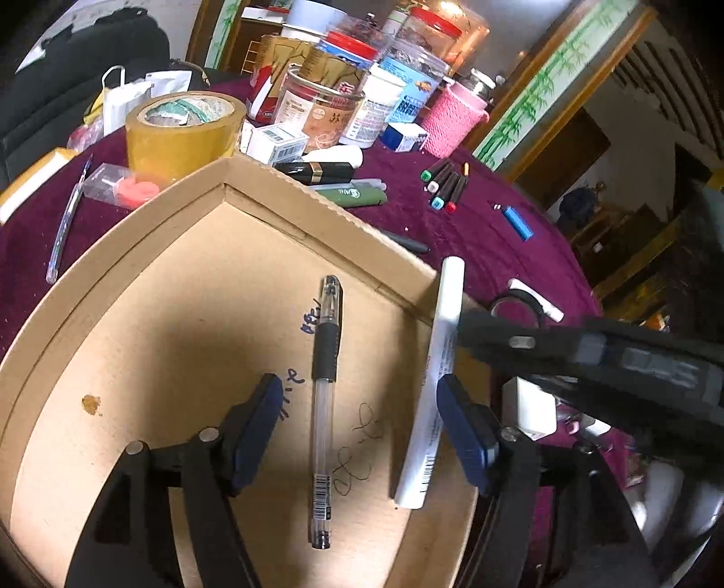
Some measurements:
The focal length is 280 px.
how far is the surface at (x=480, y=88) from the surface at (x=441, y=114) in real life 9 centimeters
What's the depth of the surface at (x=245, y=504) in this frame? 9 centimeters
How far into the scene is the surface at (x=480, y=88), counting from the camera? 33 centimeters
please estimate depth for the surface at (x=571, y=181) 346 centimeters
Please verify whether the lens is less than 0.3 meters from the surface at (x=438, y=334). yes
